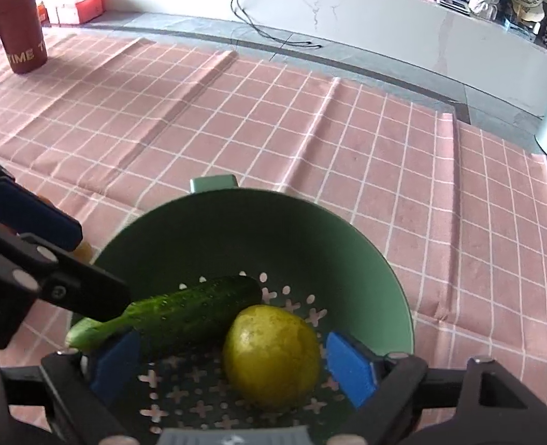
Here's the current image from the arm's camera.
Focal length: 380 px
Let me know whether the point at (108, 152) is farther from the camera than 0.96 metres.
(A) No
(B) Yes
(A)
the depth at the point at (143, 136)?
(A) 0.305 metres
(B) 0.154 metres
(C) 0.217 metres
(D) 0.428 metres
(D)
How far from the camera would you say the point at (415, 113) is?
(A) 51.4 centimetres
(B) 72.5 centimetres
(A)
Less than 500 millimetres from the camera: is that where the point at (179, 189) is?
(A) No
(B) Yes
(B)
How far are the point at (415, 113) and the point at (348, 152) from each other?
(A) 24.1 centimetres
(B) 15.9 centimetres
(B)
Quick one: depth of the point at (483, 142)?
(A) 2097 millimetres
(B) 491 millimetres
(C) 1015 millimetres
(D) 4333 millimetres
(B)
